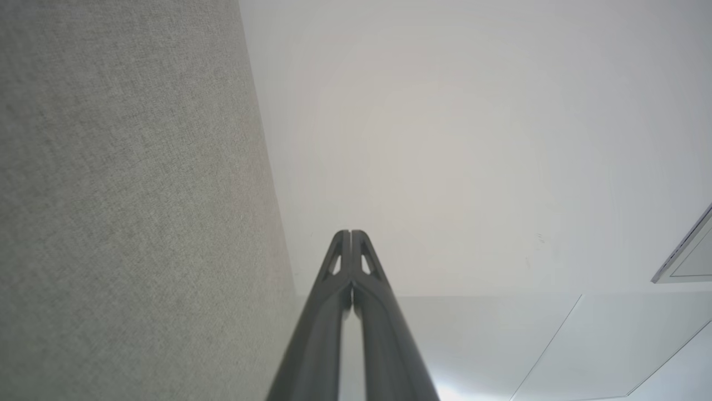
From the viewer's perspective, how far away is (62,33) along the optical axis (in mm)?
119

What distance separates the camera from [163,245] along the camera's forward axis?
0.184 meters

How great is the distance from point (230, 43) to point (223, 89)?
6.0cm

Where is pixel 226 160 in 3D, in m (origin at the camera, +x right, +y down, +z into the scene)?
(-0.130, -0.030, 0.271)

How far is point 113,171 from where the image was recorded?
0.148 meters

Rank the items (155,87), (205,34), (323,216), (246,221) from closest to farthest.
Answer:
(155,87), (205,34), (246,221), (323,216)

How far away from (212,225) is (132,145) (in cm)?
10.2

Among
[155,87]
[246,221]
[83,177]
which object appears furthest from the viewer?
[246,221]

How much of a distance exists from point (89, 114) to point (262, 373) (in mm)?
368

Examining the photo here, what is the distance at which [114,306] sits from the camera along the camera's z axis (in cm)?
14.8

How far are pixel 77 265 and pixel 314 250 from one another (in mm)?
616

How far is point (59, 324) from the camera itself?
0.119 meters

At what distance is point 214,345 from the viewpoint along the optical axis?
0.246 m

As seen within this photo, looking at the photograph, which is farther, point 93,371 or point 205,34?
point 205,34

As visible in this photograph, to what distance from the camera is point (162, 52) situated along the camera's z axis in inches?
7.26

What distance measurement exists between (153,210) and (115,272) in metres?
0.043

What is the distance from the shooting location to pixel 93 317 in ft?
0.445

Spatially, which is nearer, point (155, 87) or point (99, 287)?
point (99, 287)

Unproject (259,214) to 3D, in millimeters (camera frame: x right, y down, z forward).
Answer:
(-128, 31, 358)

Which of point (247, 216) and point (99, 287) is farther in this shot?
point (247, 216)

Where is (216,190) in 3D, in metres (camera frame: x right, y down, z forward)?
(-0.130, 0.000, 0.251)

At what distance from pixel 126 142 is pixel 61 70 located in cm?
4.6

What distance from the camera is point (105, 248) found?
0.469 feet
